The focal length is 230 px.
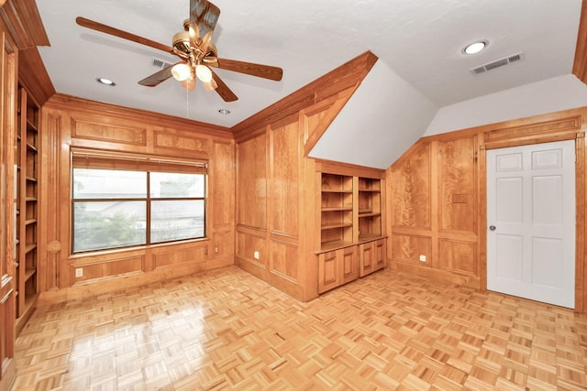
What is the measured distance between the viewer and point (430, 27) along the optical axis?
1.89 meters

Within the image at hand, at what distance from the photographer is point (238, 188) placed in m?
4.57

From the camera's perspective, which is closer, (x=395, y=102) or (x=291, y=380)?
(x=291, y=380)

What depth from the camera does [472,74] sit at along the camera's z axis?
2.68m

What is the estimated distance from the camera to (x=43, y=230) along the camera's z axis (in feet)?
9.78

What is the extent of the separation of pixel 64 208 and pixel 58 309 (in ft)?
4.21

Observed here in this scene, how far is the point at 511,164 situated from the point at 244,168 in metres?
4.17

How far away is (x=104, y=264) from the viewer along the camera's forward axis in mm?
3346

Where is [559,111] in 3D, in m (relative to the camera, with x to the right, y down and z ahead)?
(3.25, -1.03, 2.78)

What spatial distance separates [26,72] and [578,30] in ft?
17.0

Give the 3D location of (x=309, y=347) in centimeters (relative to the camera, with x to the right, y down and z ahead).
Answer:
(15, 141, 211)

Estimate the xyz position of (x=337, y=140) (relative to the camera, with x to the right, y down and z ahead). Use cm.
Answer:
(59, -74, 306)

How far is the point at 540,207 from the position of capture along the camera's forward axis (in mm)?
2971

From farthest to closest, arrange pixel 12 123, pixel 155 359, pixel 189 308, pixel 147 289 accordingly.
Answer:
pixel 147 289 > pixel 189 308 > pixel 155 359 > pixel 12 123

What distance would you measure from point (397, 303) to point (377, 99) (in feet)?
8.53

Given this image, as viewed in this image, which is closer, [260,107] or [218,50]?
[218,50]

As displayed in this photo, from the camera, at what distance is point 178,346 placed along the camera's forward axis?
6.98 feet

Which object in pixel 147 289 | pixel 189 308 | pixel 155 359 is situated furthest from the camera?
pixel 147 289

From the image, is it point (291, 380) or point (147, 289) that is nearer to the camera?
point (291, 380)

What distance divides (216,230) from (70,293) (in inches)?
84.1

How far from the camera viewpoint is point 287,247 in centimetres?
335

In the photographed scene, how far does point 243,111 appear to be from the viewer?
11.8 ft

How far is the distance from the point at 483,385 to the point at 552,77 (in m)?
3.47
